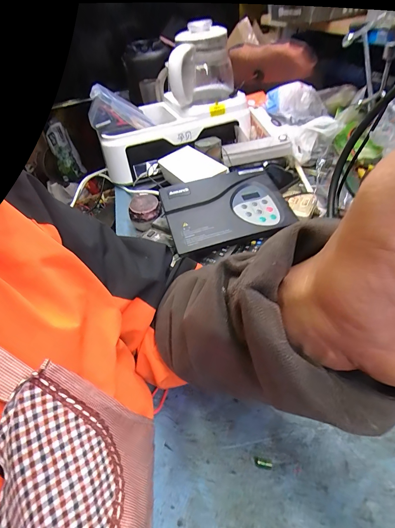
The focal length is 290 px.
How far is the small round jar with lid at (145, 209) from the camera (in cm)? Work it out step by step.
Edge pixels: (128, 208), (161, 208)
Real span ≈ 6.4 cm
Apparent span = 161 - 128 = 33 px
Depth = focal length × real span / apparent span = 290 × 6.4 / 33 = 56.2 cm
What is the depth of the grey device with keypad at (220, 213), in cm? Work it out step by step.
Edge pixels: (168, 224), (281, 195)
Real span ≈ 20.0 cm
Apparent span = √((281 - 168)² + (224 - 195)²) = 117 px
Depth = focal length × real span / apparent span = 290 × 20.0 / 117 = 49.6 cm
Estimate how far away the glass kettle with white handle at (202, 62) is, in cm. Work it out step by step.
Edge pixels: (201, 19), (200, 103)
Real span ≈ 18.0 cm
Apparent span = √((201 - 200)² + (103 - 19)²) = 84 px
Depth = focal length × real span / apparent span = 290 × 18.0 / 84 = 62.1 cm
